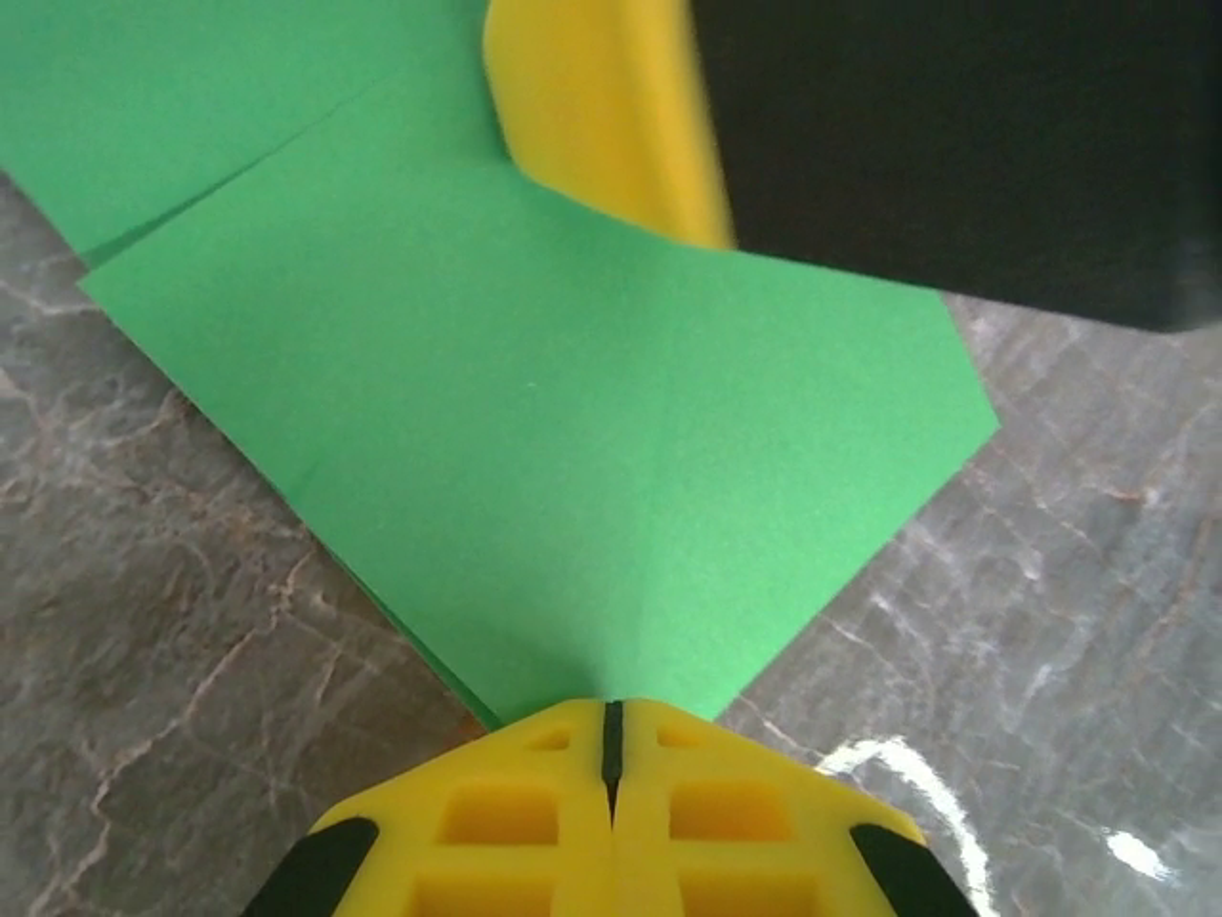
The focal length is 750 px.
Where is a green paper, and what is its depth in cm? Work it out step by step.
Location: (600, 449)
Opposite edges: (334, 114), (815, 613)
Apparent span = sqrt((815 - 334)^2 + (613 - 114)^2) = 693 px
Real span ≈ 9.2 cm
Distance = focal length * real span / apparent span = 750 * 9.2 / 693 = 10.0 cm
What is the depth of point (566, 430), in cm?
9.5
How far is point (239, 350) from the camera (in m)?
0.079
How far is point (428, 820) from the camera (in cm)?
6.4
